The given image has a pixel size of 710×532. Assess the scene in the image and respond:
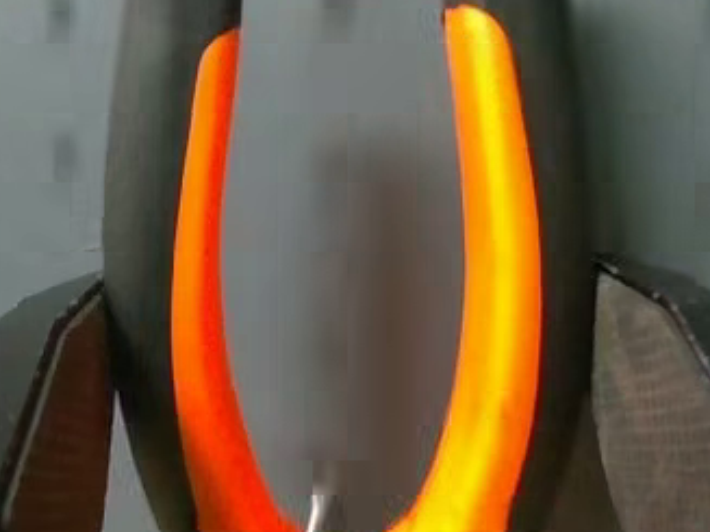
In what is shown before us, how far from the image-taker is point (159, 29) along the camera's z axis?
0.081 meters

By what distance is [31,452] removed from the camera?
66 millimetres

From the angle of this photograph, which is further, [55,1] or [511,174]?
[55,1]

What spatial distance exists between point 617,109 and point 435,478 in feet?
0.174

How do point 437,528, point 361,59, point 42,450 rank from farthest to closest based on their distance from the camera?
point 361,59 > point 437,528 > point 42,450

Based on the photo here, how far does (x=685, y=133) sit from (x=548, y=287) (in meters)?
0.038

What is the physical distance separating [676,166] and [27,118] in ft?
0.340

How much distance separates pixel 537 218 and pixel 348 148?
0.047 m

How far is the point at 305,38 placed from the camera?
126 mm

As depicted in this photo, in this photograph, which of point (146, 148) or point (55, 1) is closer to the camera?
point (146, 148)

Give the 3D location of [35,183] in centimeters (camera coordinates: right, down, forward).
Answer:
(-5.6, -1.4, 14.6)

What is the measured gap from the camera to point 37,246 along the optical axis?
148mm

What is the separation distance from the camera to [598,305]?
9.3 cm

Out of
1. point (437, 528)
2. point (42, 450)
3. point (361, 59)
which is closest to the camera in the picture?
point (42, 450)

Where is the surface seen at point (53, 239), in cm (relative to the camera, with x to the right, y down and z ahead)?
(-5.3, -0.4, 14.6)

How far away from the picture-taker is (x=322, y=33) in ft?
0.410

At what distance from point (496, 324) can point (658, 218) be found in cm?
3.8

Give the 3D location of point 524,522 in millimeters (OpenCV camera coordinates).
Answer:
(16, 25, 89)

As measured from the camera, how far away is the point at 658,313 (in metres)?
0.081

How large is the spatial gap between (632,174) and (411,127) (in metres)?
0.030

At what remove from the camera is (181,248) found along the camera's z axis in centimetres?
8.2

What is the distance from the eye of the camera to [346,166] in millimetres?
127

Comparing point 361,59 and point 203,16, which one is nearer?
point 203,16
